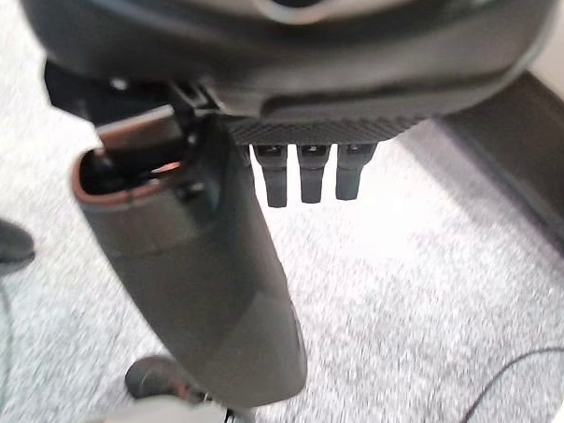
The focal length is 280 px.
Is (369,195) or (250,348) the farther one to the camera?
(369,195)

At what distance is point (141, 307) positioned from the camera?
0.203ft

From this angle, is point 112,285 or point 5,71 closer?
point 112,285

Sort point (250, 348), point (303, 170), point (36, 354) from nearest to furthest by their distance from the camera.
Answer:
1. point (250, 348)
2. point (303, 170)
3. point (36, 354)

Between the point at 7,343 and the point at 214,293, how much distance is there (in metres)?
0.58

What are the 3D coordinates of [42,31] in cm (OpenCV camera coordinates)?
(-3.8, -2.9, 4.6)

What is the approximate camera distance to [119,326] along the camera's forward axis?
458 millimetres

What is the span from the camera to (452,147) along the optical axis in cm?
68.9

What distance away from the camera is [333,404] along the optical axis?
419 mm

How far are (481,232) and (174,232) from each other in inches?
27.38

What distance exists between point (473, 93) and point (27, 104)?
85.2 cm

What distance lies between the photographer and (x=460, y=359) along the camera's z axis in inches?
18.10

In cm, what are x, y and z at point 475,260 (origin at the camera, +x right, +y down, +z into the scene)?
(38.7, 9.8, 55.2)

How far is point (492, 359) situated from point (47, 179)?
2.869 feet

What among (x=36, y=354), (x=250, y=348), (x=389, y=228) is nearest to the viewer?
(x=250, y=348)

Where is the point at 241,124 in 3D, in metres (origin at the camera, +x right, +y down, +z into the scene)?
(-0.010, -0.021, 0.068)

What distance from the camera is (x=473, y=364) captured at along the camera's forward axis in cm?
45.7

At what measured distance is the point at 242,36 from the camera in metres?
0.04

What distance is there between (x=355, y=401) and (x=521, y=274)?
16.37 inches

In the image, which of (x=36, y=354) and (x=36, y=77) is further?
(x=36, y=77)

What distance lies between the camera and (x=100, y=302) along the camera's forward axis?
0.47 metres

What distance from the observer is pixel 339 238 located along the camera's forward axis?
54.9 cm

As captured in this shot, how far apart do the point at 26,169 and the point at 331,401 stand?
27.36 inches
